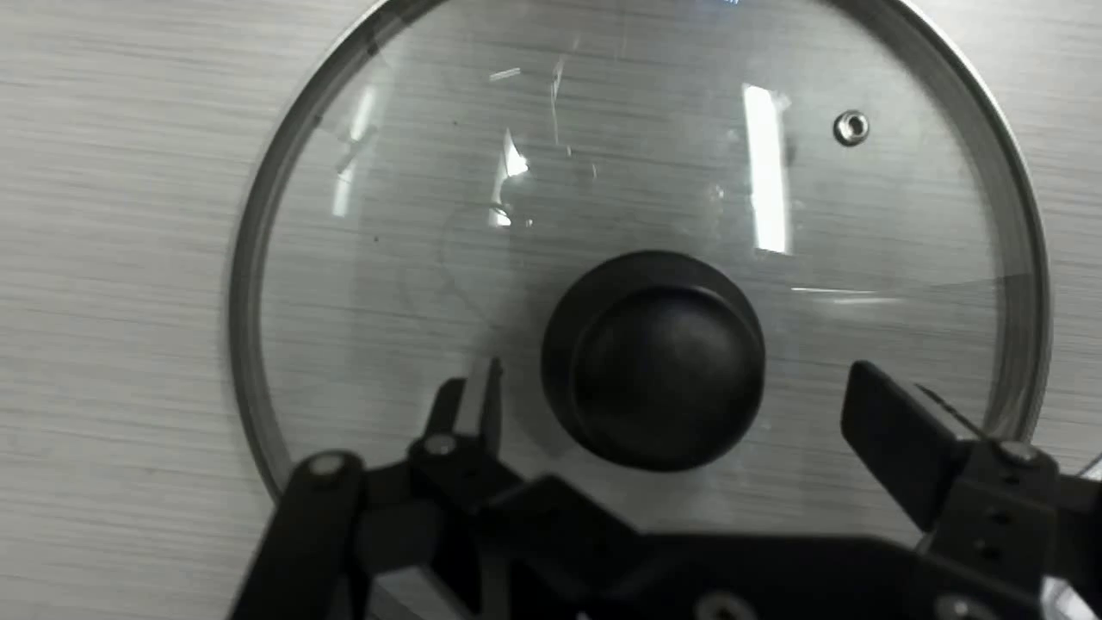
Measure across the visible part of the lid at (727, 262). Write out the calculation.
Real size: about 25.2 cm
Opposite edges: (239, 243), (1047, 276)
Size in pixels = sqrt((1047 - 239)^2 + (276 - 243)^2) = 809 px
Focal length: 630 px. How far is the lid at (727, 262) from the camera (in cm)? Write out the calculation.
Distance = focal length * real size / size in pixels = 630 * 25.2 / 809 = 19.6 cm
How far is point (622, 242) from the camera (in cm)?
19.7
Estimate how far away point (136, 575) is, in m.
0.21
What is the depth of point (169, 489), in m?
0.21
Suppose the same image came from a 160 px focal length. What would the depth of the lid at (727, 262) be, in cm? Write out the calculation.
Distance = focal length * real size / size in pixels = 160 * 25.2 / 809 = 5.0 cm
